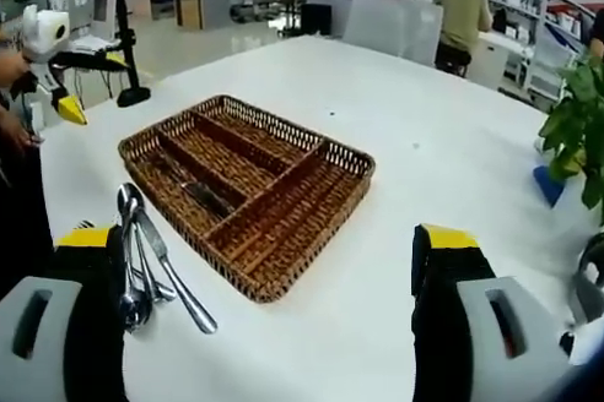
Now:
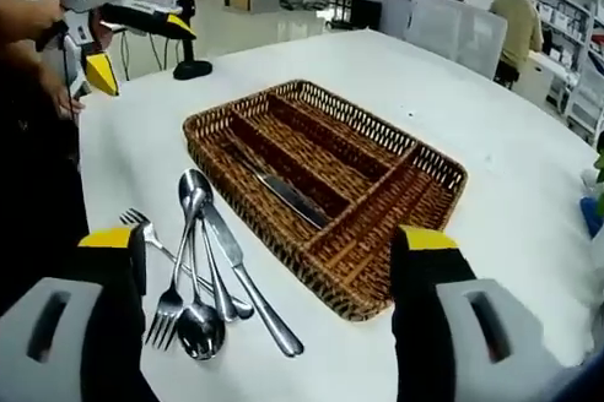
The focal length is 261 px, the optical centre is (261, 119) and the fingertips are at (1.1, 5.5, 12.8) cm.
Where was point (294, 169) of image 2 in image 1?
[205, 175]
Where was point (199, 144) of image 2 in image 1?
[131, 162]
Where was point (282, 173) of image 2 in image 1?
[200, 179]
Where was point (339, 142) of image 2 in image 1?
[249, 148]
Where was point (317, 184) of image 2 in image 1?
[225, 186]
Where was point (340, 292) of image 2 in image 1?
[242, 277]
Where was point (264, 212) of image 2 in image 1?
[181, 213]
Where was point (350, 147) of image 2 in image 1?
[258, 151]
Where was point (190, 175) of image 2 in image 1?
[124, 188]
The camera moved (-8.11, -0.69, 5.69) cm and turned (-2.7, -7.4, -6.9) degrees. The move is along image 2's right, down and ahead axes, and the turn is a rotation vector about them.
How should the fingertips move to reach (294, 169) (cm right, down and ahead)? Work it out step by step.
Same point in image 1: (205, 175)
Lens distortion: small
With the camera's turn undone = (205, 175) rotated by (2.7, 7.4, 6.9) degrees = (234, 156)
Disparity in x = 234 − 294 = -60 px
Pixels from centre = 234 − 261 = -27 px
Depth = (focal length × move right − pixels from centre × move ahead) ÷ disparity = (261 × (-8.11) − (-27) × 5.69) ÷ (-60) = (-2116.71 − (-153.63)) ÷ (-60) = -1963.08 ÷ (-60) = 32.7 cm
Right of the camera = (x − centre x) × depth ÷ focal length = (294 − 261) × 32.7 ÷ 261 = 4.1 cm
Down from the camera = (y − centre y) × depth ÷ focal length = (169 − 119) × 32.7 ÷ 261 = 6.3 cm
Offset = (right, down, depth) − fingertips = (4.1, 6.3, 32.7) − (1.1, 5.5, 12.8) = (3.0, 0.8, 19.9) cm
Between the fingers? no
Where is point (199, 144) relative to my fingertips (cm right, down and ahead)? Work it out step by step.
Same point in image 1: (131, 162)
Lens distortion: too large to triangulate
Estimated depth ≈ 33.2 cm
Right of the camera ≈ -8.1 cm
Down from the camera ≈ 3.2 cm
Offset = (right, down, depth) − fingertips = (-8.1, 3.2, 33.2) − (1.1, 5.5, 12.8) = (-9.2, -2.3, 20.4) cm
Between the fingers? no
